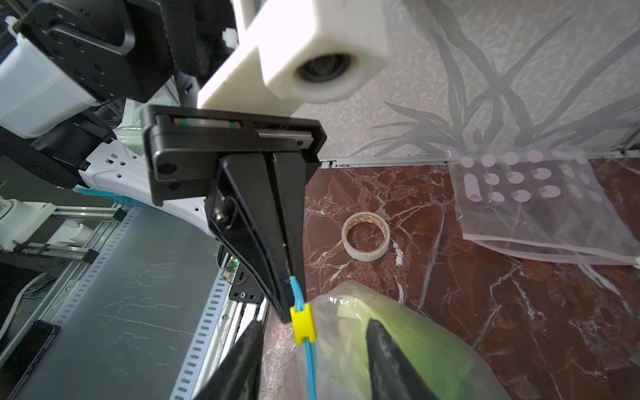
The approach depth from the fingertips to the tape roll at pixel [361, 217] is about 13.7 in.
I need to move sideways to line up with the tape roll, and the move is 3.9 in right.
